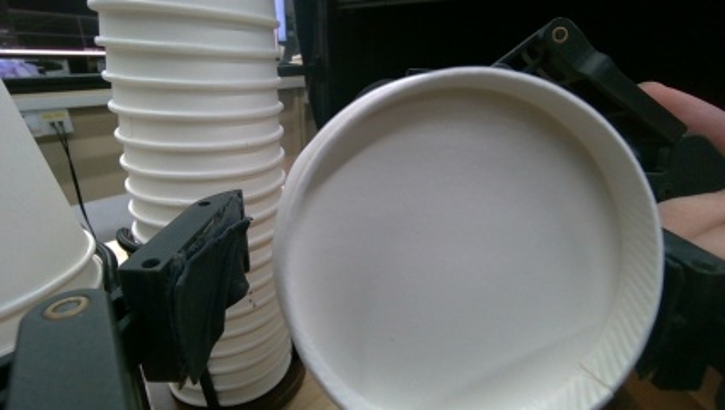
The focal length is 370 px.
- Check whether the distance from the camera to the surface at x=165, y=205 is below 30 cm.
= yep
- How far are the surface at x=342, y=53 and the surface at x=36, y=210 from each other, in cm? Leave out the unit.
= 154.8
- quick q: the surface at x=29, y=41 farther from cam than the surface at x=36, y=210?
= yep
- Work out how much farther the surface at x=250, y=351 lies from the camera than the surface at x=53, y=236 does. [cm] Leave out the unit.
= 8.0
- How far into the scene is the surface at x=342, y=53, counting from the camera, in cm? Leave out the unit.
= 155.2
